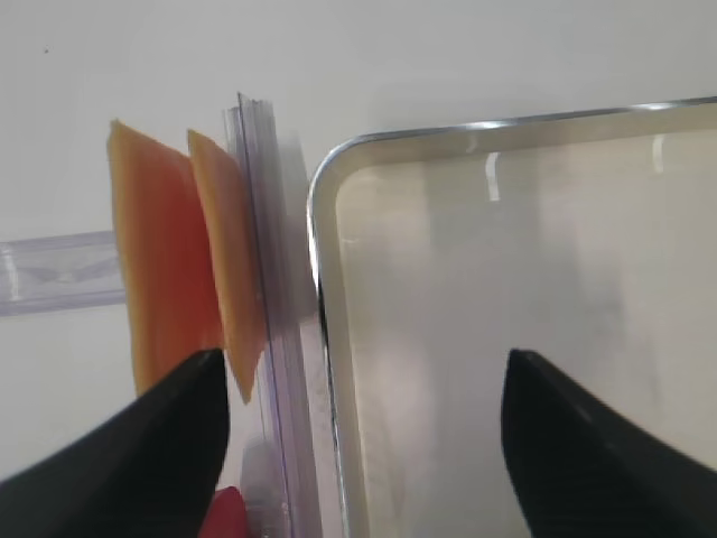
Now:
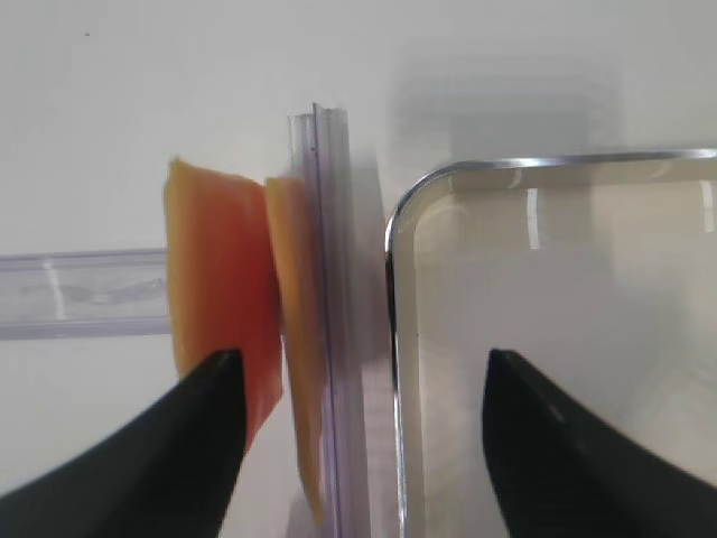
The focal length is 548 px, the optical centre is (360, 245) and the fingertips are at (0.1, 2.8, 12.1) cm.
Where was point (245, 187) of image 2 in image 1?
[181, 158]
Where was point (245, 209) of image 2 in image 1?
[182, 177]
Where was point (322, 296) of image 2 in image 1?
[258, 261]
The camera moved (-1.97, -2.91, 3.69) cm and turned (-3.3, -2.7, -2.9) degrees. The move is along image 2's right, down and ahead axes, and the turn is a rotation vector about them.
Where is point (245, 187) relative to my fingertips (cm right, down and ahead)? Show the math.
Match in image 1: (181, 158)
Lens distortion: small
Corrected for the turn = (181, 158) rotated by (3.3, 2.7, 2.9) degrees = (213, 118)
Parallax in y = 118 − 187 = -69 px
Pixels from centre = 118 − 245 = -127 px
Depth = (focal length × move down − pixels from centre × move ahead) / parallax = (548 × (-2.91) − (-127) × 3.69) / (-69) = (-1594.68 − (-468.63)) / (-69) = -1126.05 / (-69) = 16.3 cm
Right of the camera = (x − centre x) × depth / focal length = (245 − 360) × 16.3 / 548 = -3.4 cm
Down from the camera = (y − centre y) × depth / focal length = (187 − 245) × 16.3 / 548 = -1.7 cm
From the fingertips = (right, down, depth) − fingertips = (-3.4, -1.7, 16.3) − (0.1, 2.8, 12.1) = (-3.5, -4.5, 4.2) cm
Would closing now pinch that exact spot? no
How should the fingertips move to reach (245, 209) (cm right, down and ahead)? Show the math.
Match in image 1: (182, 177)
Lens distortion: small
Corrected for the turn = (182, 177) rotated by (3.3, 2.7, 2.9) degrees = (213, 138)
Parallax in y = 138 − 209 = -71 px
Pixels from centre = 138 − 245 = -107 px
Depth = (focal length × move down − pixels from centre × move ahead) / parallax = (548 × (-2.91) − (-107) × 3.69) / (-71) = (-1594.68 − (-394.83)) / (-71) = -1199.85 / (-71) = 16.9 cm
Right of the camera = (x − centre x) × depth / focal length = (245 − 360) × 16.9 / 548 = -3.5 cm
Down from the camera = (y − centre y) × depth / focal length = (209 − 245) × 16.9 / 548 = -1.1 cm
From the fingertips = (right, down, depth) − fingertips = (-3.5, -1.1, 16.9) − (0.1, 2.8, 12.1) = (-3.6, -3.9, 4.8) cm
Would closing now pinch that exact spot? no
